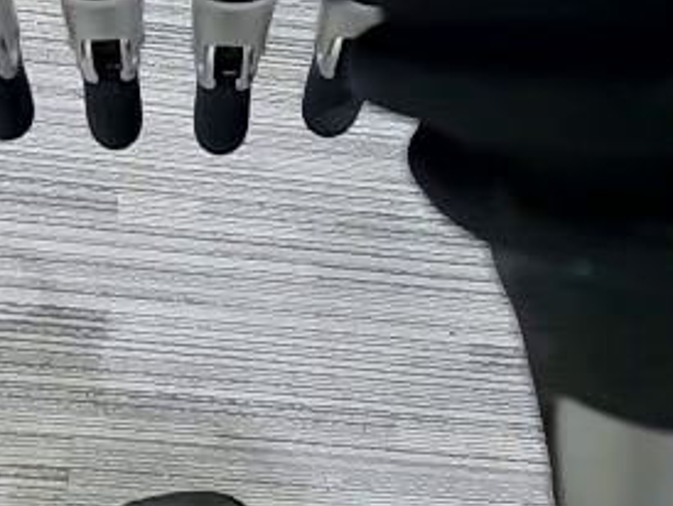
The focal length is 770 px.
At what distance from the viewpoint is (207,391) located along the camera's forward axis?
622mm

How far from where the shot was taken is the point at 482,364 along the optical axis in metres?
0.70

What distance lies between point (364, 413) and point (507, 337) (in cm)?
15.3

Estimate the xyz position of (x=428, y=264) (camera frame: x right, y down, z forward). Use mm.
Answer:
(83, 10, 723)

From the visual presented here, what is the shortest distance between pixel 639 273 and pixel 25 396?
602mm

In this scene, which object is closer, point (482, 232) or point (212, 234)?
point (482, 232)

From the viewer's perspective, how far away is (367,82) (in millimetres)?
68

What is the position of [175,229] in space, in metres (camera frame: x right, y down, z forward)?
(-0.142, -0.020, 0.669)

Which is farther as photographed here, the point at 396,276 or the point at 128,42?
the point at 396,276

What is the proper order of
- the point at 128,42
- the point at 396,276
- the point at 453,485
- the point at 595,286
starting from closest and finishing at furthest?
the point at 595,286
the point at 128,42
the point at 453,485
the point at 396,276

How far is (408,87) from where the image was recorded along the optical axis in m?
0.06

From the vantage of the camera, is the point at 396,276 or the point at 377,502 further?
the point at 396,276

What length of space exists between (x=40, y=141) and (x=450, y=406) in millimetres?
431

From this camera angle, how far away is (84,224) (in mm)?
647

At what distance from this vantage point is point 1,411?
57.0cm

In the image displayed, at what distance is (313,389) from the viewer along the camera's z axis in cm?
64.8

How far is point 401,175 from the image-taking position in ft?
2.47

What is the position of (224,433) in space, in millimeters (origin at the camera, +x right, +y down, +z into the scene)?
(-89, 146, 614)

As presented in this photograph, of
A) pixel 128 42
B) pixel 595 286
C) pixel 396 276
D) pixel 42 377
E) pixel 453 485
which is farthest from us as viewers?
pixel 396 276

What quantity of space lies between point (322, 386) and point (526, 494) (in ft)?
0.61

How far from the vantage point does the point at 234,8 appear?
0.428 feet

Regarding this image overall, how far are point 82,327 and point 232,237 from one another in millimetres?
155

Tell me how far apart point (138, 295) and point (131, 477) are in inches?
5.87
